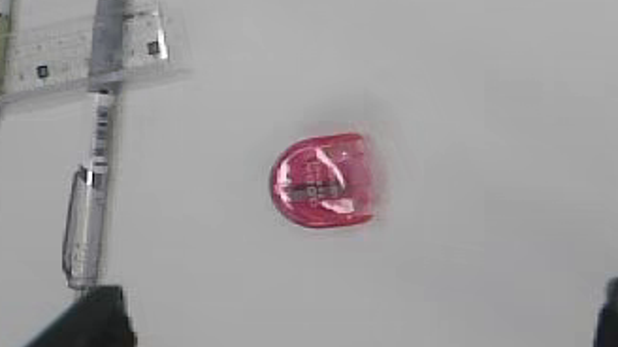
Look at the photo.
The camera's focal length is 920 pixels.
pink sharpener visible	Y
